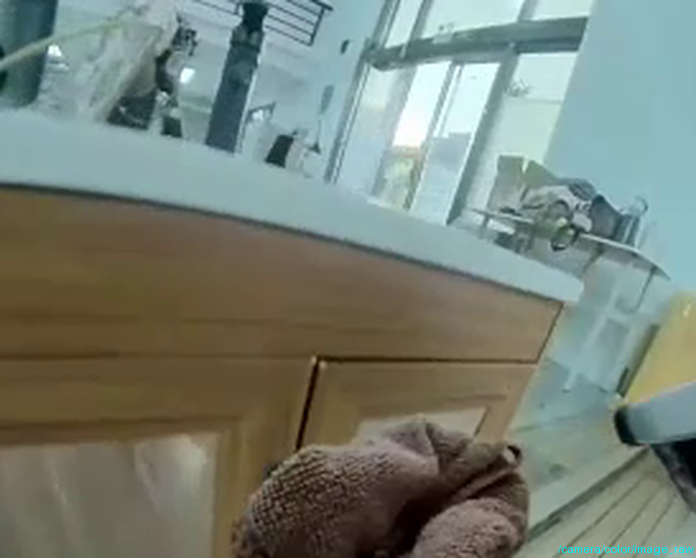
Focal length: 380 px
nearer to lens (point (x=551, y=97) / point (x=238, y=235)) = point (x=238, y=235)
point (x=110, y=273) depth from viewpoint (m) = 0.16
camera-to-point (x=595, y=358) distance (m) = 1.86
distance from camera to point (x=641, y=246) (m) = 1.65
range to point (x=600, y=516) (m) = 0.96
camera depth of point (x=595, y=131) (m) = 2.32
